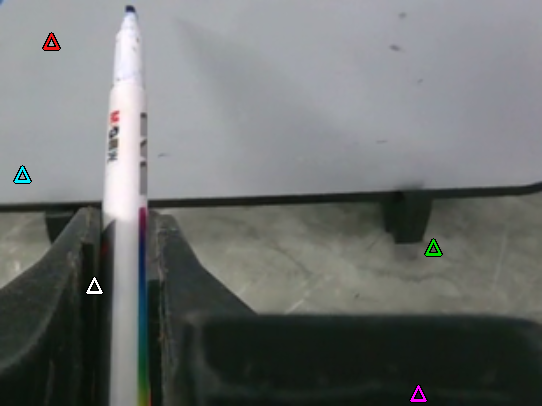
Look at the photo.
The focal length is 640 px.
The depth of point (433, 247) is 33.1 centimeters.
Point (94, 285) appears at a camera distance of 11.4 centimeters.
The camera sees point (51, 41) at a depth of 21.5 centimeters.
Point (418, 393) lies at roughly 3.6 centimeters from the camera.
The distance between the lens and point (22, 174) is 26.0 centimeters.
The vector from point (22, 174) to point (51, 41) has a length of 7.1 centimeters.
